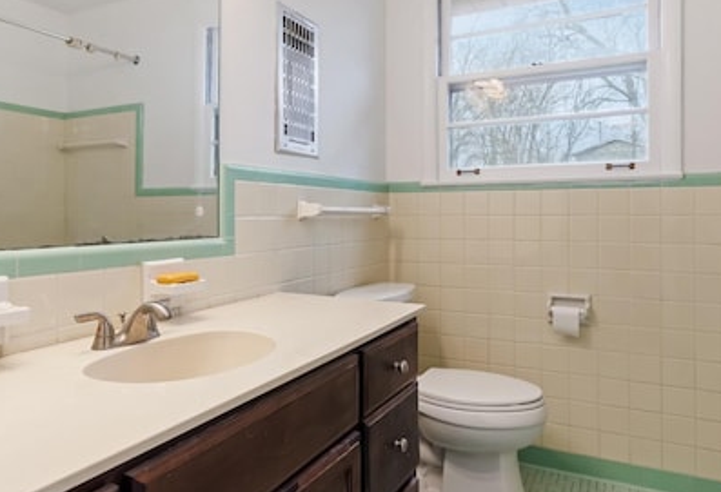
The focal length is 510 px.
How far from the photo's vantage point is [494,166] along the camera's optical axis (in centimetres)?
231

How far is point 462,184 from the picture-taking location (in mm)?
2318

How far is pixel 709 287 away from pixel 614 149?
2.04ft

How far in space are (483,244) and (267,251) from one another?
3.53 feet

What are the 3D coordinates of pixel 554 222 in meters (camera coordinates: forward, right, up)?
(2.17, 0.81, 0.10)

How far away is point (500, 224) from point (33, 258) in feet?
5.89

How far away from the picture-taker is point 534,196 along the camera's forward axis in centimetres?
219

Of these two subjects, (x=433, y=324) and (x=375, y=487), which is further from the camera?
(x=433, y=324)

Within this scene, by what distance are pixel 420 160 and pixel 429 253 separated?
0.44m

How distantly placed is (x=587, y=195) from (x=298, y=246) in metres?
1.21

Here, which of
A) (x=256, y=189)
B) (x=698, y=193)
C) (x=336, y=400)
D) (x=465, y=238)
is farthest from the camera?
(x=465, y=238)

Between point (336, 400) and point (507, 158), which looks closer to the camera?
point (336, 400)

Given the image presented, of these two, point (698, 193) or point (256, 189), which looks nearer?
point (256, 189)

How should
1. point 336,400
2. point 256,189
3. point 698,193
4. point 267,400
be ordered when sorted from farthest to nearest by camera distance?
point 698,193, point 256,189, point 336,400, point 267,400

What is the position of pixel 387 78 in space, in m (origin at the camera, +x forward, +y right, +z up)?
(2.44, 0.13, 0.82)

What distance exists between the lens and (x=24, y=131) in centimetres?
103

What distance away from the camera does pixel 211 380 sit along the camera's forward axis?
82 centimetres

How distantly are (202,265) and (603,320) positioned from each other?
5.29 feet

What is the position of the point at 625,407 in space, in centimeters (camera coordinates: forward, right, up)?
(211, 104, -63)

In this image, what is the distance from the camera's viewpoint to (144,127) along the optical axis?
1.29 metres

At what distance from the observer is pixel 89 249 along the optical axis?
1.11 metres

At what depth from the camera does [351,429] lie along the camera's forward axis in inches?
43.7

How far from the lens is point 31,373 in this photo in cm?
84
